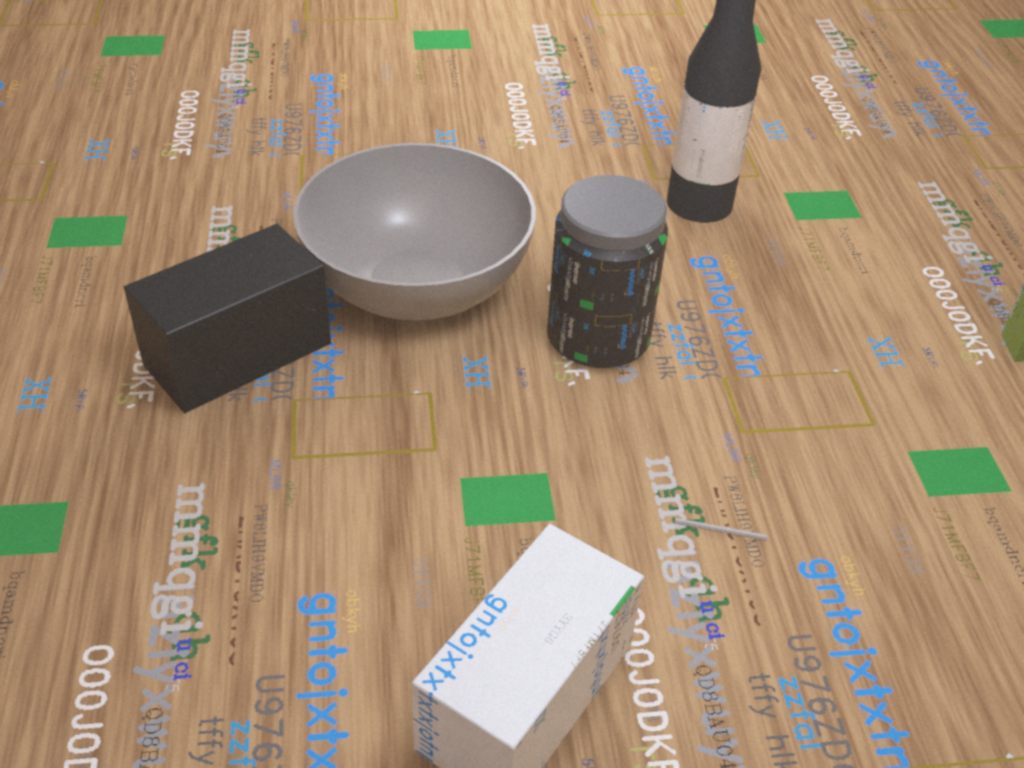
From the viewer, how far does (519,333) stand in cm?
91.5

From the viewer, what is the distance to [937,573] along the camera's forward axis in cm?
76.1

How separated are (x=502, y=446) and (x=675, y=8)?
2.327 ft

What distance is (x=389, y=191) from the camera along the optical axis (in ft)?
3.23

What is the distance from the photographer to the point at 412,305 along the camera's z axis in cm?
85.7

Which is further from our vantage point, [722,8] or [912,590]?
[722,8]

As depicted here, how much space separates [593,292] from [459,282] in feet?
0.32

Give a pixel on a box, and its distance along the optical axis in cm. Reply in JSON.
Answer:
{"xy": [229, 316], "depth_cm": 81.3}

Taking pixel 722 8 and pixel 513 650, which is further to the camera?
pixel 722 8

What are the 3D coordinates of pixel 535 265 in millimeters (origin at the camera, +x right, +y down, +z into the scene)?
(20, -99, 977)

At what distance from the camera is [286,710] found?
673 mm

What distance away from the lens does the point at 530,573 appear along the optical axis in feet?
2.17

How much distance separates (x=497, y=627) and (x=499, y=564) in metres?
0.12

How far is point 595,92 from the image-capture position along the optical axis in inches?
46.60

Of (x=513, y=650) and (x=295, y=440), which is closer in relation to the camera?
(x=513, y=650)

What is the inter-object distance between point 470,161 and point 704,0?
51.8 cm

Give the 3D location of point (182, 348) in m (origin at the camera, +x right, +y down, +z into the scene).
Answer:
(-0.226, -0.024, 0.801)

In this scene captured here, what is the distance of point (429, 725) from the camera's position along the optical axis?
2.053ft
